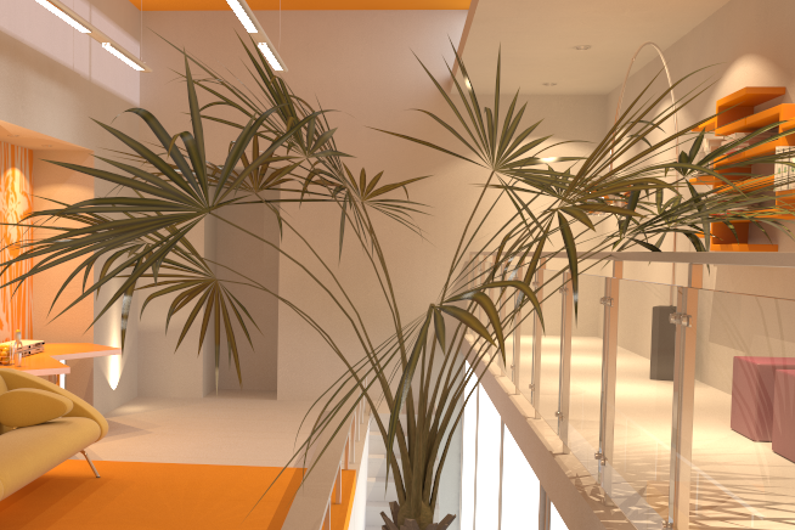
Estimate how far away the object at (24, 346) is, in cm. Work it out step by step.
Edge pixels: (1, 343), (44, 343)
Physical span: about 37.3 cm
Apparent span = 44 - 1 = 43 px
Focal length: about 1080 px
Depth = focal length * physical span / apparent span = 1080 * 37.3 / 43 = 936.8 cm
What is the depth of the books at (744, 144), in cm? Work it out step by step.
Edge pixels: (724, 144), (766, 143)
Physical span: about 24.5 cm
Apparent span = sqrt((766 - 724)^2 + (144 - 143)^2) = 42 px
Depth = focal length * physical span / apparent span = 1080 * 24.5 / 42 = 630.0 cm
